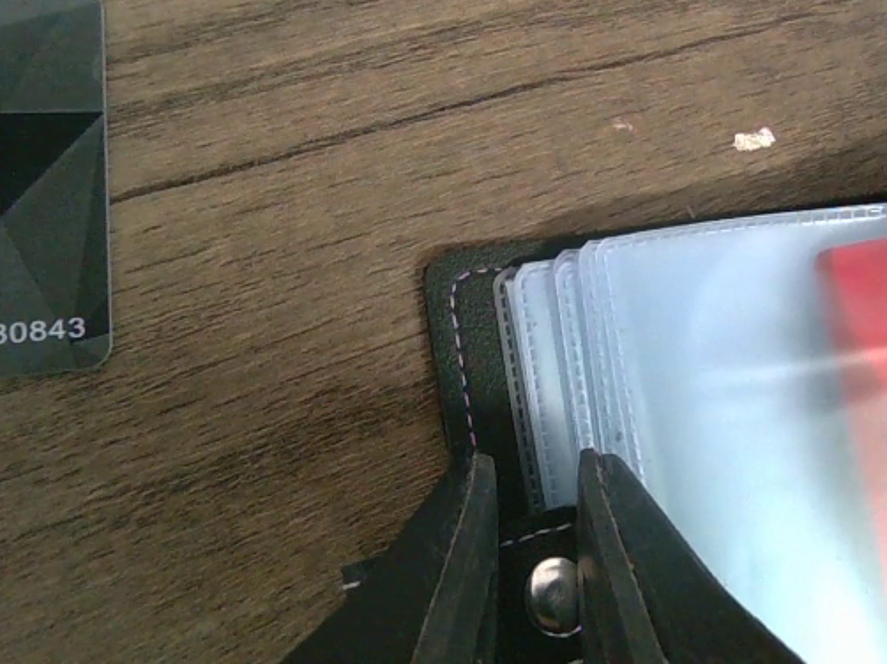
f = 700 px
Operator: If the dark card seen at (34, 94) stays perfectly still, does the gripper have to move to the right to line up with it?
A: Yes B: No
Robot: B
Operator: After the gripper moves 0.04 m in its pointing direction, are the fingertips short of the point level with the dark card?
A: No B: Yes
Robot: A
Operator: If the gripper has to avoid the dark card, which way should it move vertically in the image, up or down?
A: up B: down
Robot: B
